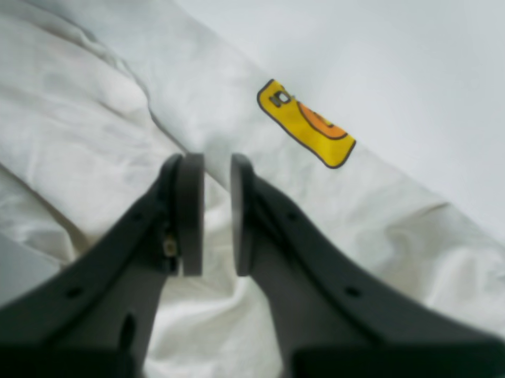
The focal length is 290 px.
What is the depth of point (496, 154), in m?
0.225
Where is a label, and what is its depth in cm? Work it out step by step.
Pixel: (304, 122)
Opposite edges: (262, 88), (347, 158)
Size in pixels = √((347 - 262)² + (158 - 88)²) = 110 px
Physical size ≈ 8.0 cm
Distance from the camera = focal length · physical size / size in pixels = 290 · 8.0 / 110 = 21.1 cm
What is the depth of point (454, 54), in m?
0.231
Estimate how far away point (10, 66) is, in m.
0.174
